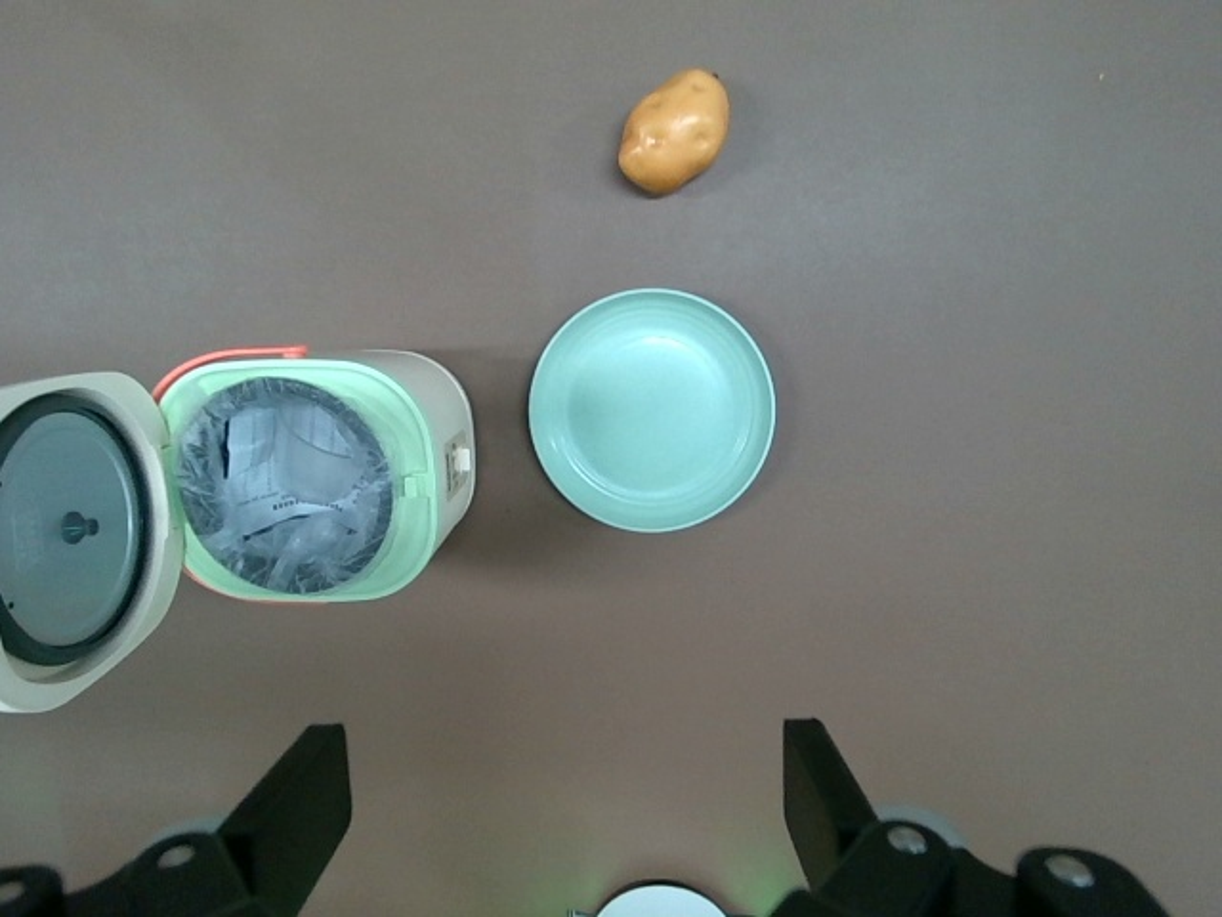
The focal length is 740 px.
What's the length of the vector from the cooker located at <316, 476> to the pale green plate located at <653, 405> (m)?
0.274 metres
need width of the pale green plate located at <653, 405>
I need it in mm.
202 millimetres
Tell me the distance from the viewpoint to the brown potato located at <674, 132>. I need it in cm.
52.5 centimetres
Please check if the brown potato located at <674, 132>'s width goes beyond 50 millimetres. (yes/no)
yes
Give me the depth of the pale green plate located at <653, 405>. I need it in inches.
24.2 inches
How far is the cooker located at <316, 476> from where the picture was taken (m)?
0.459 metres
